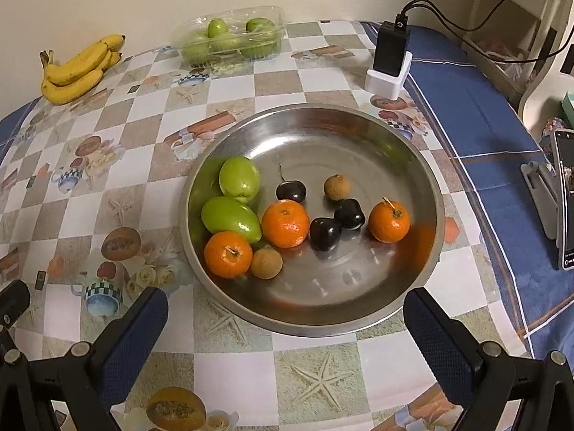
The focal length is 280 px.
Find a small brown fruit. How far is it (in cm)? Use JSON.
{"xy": [266, 265], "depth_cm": 22.0}
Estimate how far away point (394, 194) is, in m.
0.265
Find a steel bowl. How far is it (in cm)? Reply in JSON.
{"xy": [351, 287], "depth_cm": 22.5}
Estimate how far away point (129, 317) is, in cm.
8.0
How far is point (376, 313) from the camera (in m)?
0.181
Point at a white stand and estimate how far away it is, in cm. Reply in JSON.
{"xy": [387, 86], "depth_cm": 33.3}
